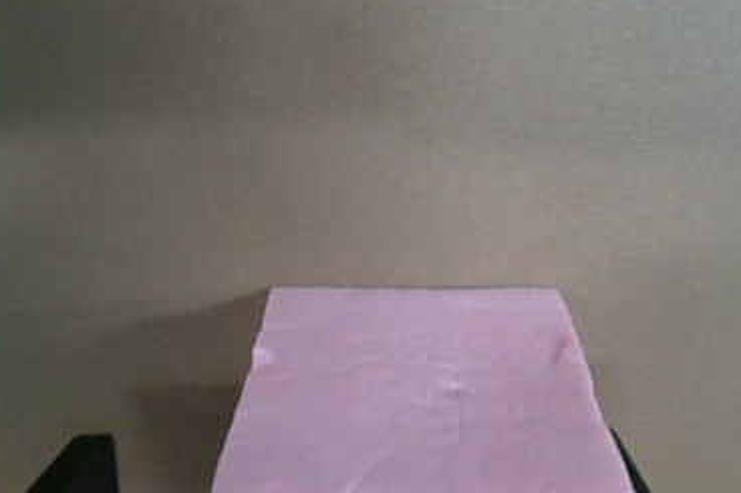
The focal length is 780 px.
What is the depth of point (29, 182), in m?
0.150
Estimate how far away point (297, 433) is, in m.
0.120
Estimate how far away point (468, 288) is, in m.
0.159
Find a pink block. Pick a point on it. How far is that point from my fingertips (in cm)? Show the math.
Where the fingertips would meet: at (348, 441), depth ≈ 16.4 cm
Pink block: at (423, 475), depth ≈ 11.2 cm
Forward = object depth - fingertip depth = 11.2 - 16.4 = -5.2 cm
Right of the fingertips ≈ 1.4 cm
Down from the fingertips ≈ -1.4 cm
Distance = √(forward² + right² + down²) = √((-5.2)² + 1.4² + (-1.4)²) = 5.6 cm
